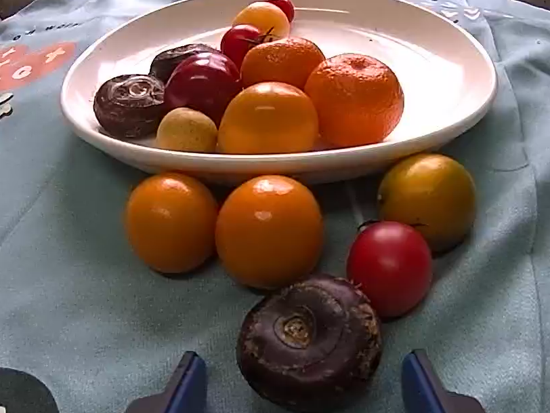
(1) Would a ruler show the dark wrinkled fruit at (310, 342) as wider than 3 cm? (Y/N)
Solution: Y
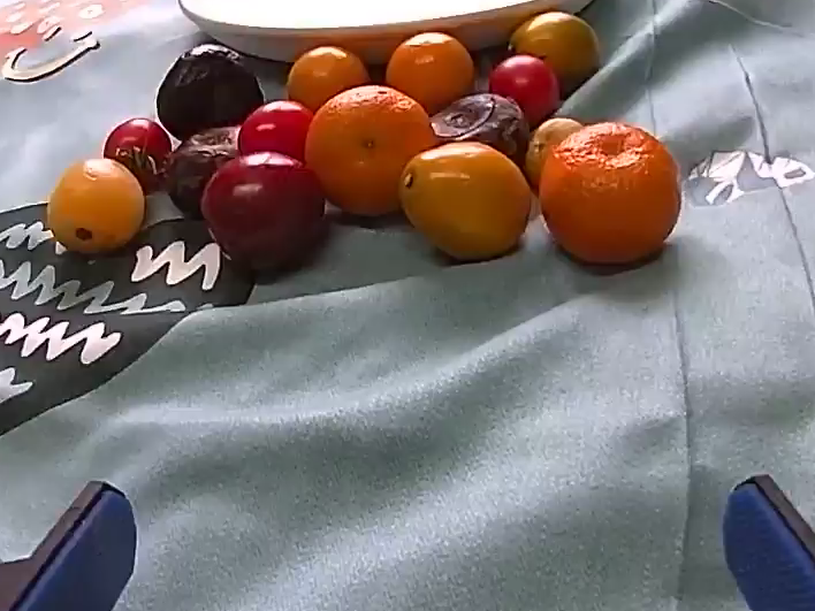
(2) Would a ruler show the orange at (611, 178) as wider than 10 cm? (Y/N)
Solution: N
